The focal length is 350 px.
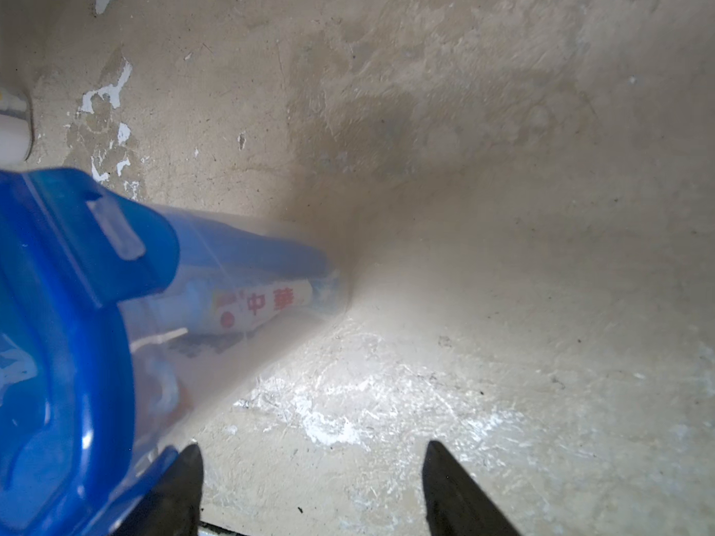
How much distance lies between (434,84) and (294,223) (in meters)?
0.10

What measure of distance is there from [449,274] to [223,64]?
18.3 centimetres

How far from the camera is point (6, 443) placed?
0.07 metres

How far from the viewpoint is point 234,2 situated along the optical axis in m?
0.21

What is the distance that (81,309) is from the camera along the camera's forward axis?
0.06 metres

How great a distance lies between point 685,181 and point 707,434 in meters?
0.10

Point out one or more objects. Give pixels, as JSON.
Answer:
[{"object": "toothpaste tube", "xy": [262, 304]}]

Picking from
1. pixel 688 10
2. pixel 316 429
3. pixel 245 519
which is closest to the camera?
pixel 688 10

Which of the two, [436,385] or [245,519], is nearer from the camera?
[436,385]

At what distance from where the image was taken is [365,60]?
0.609 feet

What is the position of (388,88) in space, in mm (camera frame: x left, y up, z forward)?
(-15, 87, 183)

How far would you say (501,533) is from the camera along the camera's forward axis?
69 mm

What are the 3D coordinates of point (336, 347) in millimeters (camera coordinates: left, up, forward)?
(13, -44, 204)

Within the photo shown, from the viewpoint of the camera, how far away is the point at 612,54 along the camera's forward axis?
0.516 ft

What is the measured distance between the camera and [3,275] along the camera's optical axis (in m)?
0.07

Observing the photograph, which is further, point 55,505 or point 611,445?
point 611,445

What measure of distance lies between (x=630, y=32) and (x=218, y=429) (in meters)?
0.30

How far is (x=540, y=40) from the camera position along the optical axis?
164 mm
